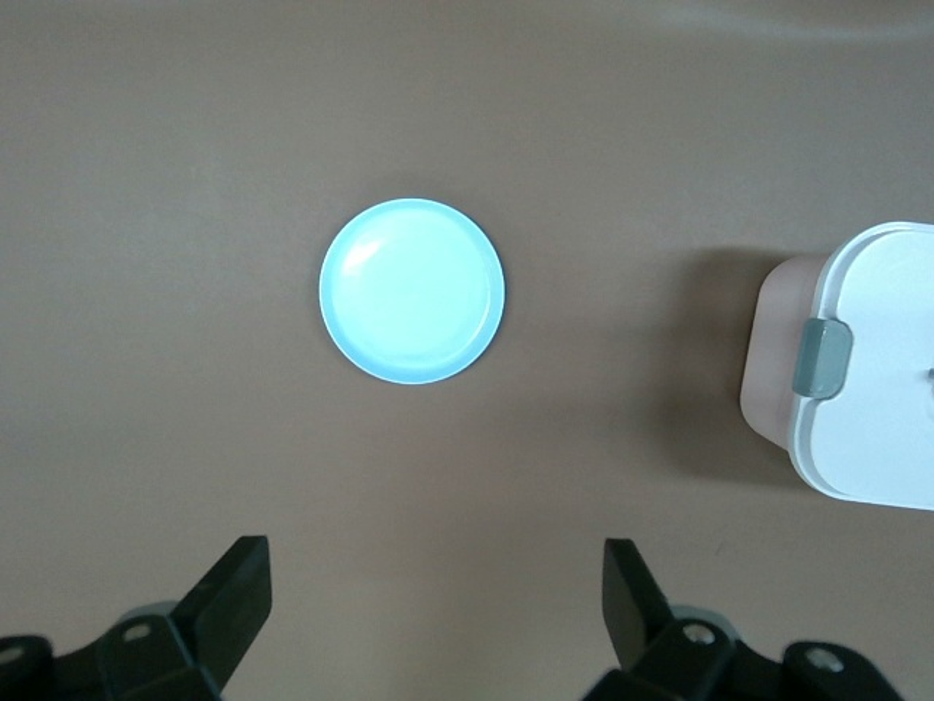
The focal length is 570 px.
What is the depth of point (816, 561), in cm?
65.8
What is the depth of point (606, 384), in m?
0.614
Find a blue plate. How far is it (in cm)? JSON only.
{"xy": [413, 291], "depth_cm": 58.3}
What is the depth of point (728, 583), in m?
0.656
